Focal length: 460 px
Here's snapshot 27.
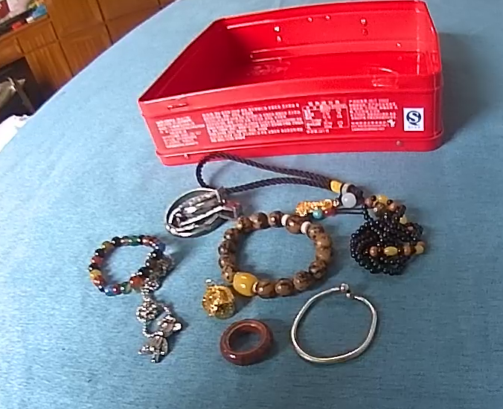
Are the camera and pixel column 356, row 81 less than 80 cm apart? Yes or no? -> Yes.
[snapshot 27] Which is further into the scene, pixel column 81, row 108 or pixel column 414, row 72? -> Pixel column 81, row 108.
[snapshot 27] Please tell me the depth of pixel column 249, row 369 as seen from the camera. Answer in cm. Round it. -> About 23 cm.
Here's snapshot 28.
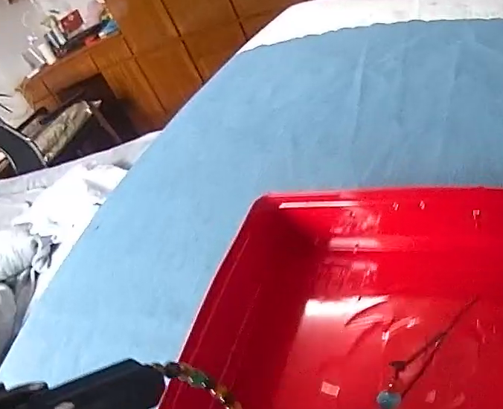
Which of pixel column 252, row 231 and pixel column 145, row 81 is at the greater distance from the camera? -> Pixel column 145, row 81.
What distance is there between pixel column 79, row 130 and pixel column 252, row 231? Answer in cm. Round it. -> About 221 cm.
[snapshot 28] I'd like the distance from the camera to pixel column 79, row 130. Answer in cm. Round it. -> About 232 cm.
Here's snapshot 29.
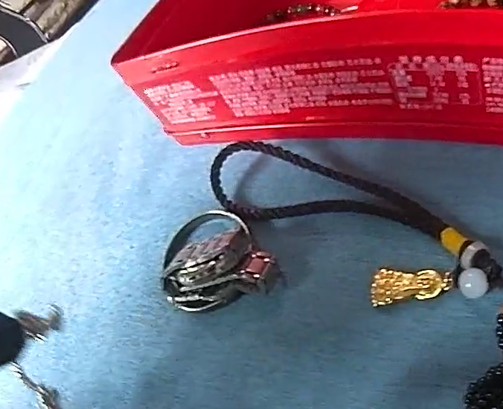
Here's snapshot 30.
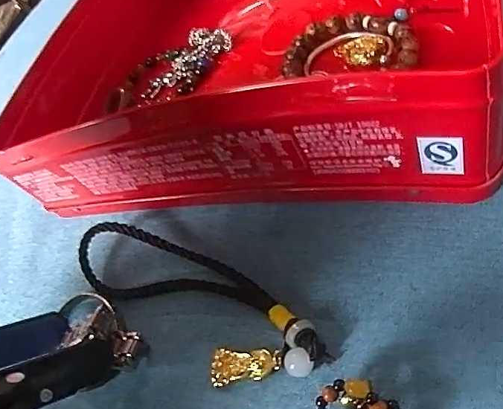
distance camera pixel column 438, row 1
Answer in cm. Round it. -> About 23 cm.
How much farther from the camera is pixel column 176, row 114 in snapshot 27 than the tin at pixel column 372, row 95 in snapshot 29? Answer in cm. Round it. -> 20 cm.
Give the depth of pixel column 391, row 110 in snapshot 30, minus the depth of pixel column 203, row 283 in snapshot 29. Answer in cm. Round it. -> -5 cm.
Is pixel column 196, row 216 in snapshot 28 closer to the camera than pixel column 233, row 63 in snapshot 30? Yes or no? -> No.
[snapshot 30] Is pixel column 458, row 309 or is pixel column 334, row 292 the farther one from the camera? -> Pixel column 334, row 292.
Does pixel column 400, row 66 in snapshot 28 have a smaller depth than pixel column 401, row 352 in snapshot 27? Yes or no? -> No.
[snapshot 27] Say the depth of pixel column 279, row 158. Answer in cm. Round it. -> About 38 cm.
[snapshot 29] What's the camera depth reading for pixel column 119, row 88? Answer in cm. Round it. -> About 36 cm.
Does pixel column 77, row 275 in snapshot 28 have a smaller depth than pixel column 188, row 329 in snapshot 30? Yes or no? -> No.
